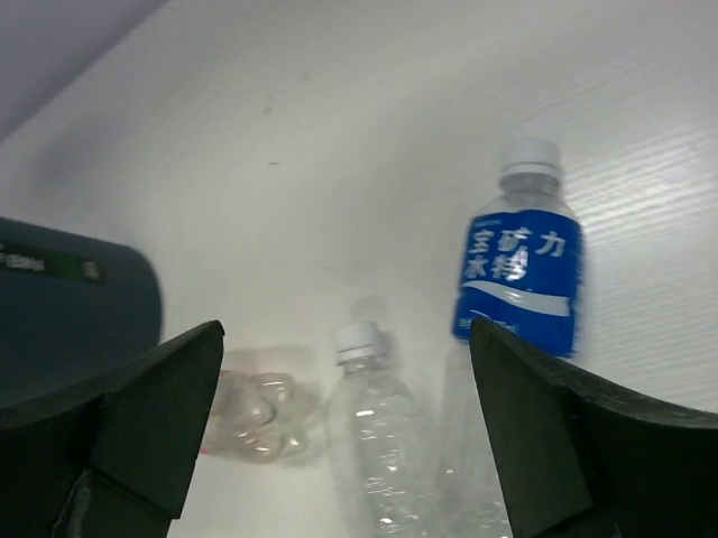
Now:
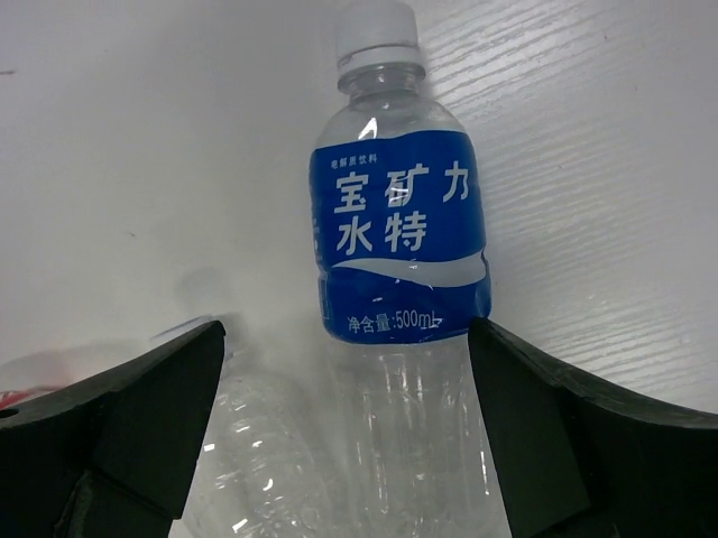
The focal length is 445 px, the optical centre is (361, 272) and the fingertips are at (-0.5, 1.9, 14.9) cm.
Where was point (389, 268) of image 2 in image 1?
[489, 288]
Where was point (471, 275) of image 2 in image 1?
[551, 308]
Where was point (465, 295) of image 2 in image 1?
[544, 323]
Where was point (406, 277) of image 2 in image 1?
[500, 296]
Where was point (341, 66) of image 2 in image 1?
[503, 172]
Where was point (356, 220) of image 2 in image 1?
[478, 257]
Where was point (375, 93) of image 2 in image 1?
[520, 189]
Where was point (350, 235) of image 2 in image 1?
[473, 266]
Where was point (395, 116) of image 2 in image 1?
[530, 203]
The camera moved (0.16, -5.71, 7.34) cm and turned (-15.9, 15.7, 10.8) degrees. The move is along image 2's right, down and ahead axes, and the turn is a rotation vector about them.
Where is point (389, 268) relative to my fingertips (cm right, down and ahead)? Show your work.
Same point in image 1: (489, 288)
Lens distortion: small
With the camera's turn undone = (489, 288) rotated by (15.9, -15.7, -10.8) degrees = (355, 151)
Disparity in y = 151 - 268 = -117 px
Pixels from centre = 151 - 272 = -121 px
Depth = (focal length * move down - pixels from centre * move ahead) / disparity = (445 * (-5.71) - (-121) * 7.34) / (-117) = (-2540.95 - (-888.14)) / (-117) = -1652.81 / (-117) = 14.1 cm
Right of the camera = (x - centre x) * depth / focal length = (389 - 361) * 14.1 / 445 = 0.9 cm
Down from the camera = (y - centre y) * depth / focal length = (268 - 272) * 14.1 / 445 = -0.1 cm
Offset = (right, down, depth) - fingertips = (0.9, -0.1, 14.1) - (-0.5, 1.9, 14.9) = (1.4, -2.0, -0.8) cm
Would closing now pinch that exact spot? no
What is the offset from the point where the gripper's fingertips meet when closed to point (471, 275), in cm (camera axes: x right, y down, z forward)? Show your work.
Same point in image 1: (551, 308)
Lens distortion: small
With the camera's turn undone = (551, 308) rotated by (15.9, -15.7, -10.8) degrees = (414, 162)
Disparity in y = 162 - 275 = -113 px
Pixels from centre = 162 - 272 = -110 px
Depth = (focal length * move down - pixels from centre * move ahead) / disparity = (445 * (-5.71) - (-110) * 7.34) / (-113) = (-2540.95 - (-807.4)) / (-113) = -1733.55 / (-113) = 15.3 cm
Right of the camera = (x - centre x) * depth / focal length = (471 - 361) * 15.3 / 445 = 3.8 cm
Down from the camera = (y - centre y) * depth / focal length = (275 - 272) * 15.3 / 445 = 0.1 cm
Offset = (right, down, depth) - fingertips = (3.8, 0.1, 15.3) - (-0.5, 1.9, 14.9) = (4.3, -1.8, 0.4) cm
Would closing now pinch that exact spot? no
